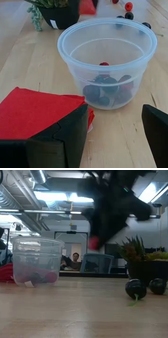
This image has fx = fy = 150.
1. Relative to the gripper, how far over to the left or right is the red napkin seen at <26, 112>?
left 93 mm
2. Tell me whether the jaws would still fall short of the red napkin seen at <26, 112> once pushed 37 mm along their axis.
yes
